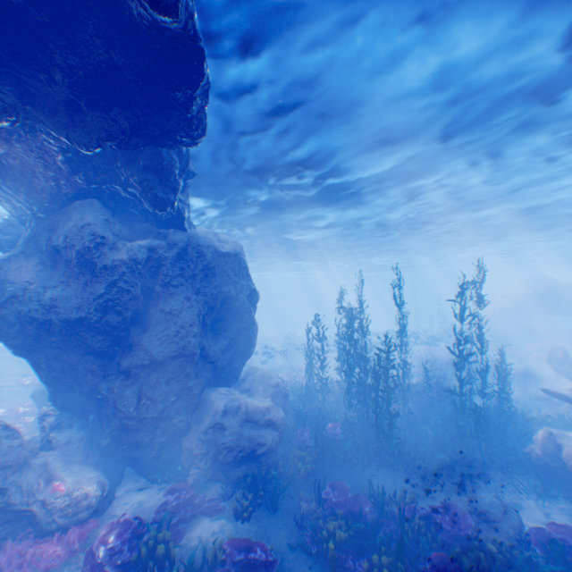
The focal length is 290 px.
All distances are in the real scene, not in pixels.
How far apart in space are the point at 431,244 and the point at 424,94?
78.2 feet

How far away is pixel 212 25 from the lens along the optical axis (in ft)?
20.3

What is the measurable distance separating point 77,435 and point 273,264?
32673mm

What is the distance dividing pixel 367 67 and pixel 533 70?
4.43 meters

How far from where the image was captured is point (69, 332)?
31.8 feet

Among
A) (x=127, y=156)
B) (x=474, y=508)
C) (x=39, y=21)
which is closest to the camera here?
(x=39, y=21)

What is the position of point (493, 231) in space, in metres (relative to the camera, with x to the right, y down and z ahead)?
(18.03, -4.69, 24.81)

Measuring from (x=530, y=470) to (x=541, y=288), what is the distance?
27.4 m

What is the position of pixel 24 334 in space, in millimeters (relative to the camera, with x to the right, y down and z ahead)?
(-8819, 1643, 9648)

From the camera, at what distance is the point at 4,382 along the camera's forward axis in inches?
906

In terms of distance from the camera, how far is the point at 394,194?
15891 millimetres

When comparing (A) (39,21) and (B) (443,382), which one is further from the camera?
(B) (443,382)

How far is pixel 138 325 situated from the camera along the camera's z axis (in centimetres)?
1044

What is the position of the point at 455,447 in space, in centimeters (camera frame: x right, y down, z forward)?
(758, 722, 1280)

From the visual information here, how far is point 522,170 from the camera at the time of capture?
13297 mm

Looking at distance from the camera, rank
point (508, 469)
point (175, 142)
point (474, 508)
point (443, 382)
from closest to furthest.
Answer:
point (175, 142) < point (474, 508) < point (508, 469) < point (443, 382)

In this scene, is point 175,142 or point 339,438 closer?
point 175,142

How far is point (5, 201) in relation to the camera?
9555 mm

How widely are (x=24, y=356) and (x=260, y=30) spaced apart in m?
12.5

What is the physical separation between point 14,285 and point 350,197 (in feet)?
49.9

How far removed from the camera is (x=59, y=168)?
8148 millimetres

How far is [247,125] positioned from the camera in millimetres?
9609

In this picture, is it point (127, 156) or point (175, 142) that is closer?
point (175, 142)
